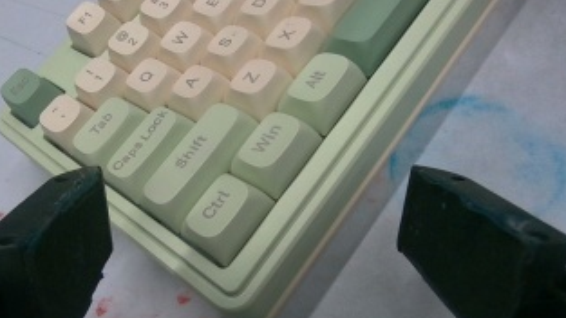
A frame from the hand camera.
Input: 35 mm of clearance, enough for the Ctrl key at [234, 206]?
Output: yes
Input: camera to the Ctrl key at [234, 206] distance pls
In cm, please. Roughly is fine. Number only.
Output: 10
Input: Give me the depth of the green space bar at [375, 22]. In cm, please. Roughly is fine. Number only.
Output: 11
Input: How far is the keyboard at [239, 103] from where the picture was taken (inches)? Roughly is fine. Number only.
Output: 5
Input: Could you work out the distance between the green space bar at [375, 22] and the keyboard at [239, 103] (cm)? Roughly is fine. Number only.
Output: 5
